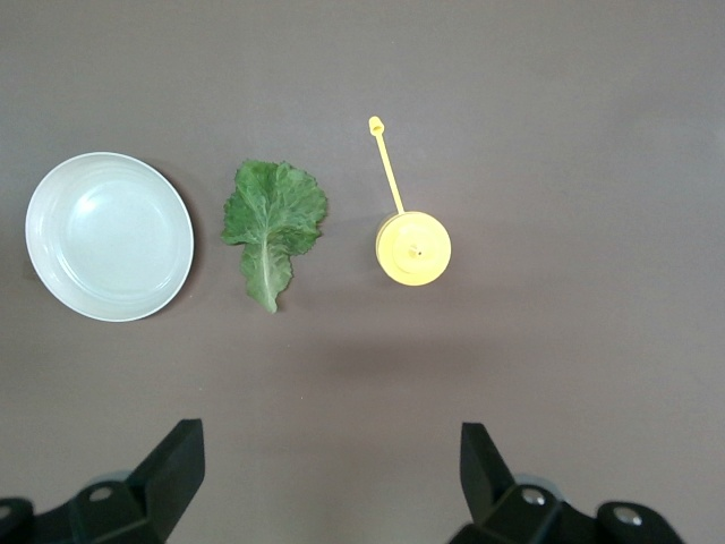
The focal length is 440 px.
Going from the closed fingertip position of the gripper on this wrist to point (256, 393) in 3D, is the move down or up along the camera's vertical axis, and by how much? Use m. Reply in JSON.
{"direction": "down", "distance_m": 0.093}

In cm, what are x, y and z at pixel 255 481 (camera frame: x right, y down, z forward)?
(-14.4, 27.2, 57.2)

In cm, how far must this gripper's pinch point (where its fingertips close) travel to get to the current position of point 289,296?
38.7

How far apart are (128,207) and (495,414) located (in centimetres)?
51.9

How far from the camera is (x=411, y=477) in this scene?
56.8cm

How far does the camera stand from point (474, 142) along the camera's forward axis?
512 mm

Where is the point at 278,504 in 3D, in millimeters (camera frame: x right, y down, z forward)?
(-115, 306, 576)

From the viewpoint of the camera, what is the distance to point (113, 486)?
0.365ft

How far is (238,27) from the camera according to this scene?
50.0 cm

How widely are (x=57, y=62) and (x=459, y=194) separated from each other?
495 mm

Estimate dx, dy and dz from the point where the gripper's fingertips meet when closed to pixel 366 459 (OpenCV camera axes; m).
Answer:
(0.012, 0.181, 0.402)

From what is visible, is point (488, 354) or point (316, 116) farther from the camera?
point (488, 354)

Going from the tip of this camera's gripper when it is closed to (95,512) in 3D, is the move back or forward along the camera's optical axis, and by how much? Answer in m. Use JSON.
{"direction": "back", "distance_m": 0.065}

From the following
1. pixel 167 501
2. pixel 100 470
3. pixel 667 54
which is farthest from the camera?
pixel 100 470

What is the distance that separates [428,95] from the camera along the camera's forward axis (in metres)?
0.506

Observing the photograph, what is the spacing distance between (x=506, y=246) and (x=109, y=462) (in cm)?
58.3

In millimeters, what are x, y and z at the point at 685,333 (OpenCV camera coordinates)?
(397, 74, 538)

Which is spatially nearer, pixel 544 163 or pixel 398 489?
pixel 544 163

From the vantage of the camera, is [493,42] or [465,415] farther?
[465,415]

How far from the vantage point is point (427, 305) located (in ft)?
1.767

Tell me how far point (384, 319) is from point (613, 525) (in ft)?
1.472

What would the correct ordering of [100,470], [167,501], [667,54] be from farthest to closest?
[100,470] > [667,54] > [167,501]

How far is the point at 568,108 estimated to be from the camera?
1.657 feet

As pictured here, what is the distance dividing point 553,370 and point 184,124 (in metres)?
0.540

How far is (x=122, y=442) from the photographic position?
1.865 ft

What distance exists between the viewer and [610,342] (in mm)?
541

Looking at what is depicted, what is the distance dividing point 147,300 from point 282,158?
23.8cm
